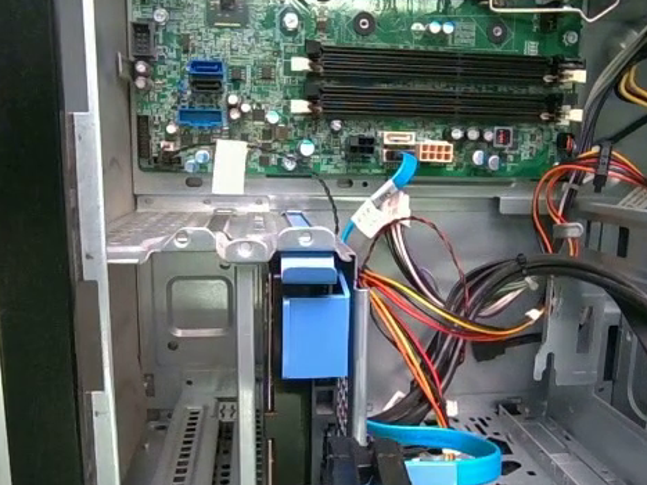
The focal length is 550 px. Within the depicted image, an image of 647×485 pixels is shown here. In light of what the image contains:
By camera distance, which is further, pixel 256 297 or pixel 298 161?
pixel 298 161

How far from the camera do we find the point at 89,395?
0.155m

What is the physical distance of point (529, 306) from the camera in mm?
350

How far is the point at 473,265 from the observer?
338mm

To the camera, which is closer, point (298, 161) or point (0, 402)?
point (0, 402)

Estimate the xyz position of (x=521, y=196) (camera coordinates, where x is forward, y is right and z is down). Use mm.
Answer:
(330, 120, -28)

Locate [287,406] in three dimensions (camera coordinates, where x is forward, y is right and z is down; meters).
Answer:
(0.179, -0.012, 0.054)

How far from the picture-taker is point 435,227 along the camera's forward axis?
32.7cm

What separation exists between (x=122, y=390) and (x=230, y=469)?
64 mm

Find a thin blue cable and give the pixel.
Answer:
(478, 470)

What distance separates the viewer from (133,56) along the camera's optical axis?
0.278m

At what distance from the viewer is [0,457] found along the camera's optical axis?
5.82 inches

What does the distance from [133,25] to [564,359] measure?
0.938 feet

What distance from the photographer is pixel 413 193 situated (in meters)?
0.322

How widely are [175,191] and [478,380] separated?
0.224m

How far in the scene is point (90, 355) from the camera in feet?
0.501

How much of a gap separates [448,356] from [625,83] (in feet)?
0.586

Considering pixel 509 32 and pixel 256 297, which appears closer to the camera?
pixel 256 297
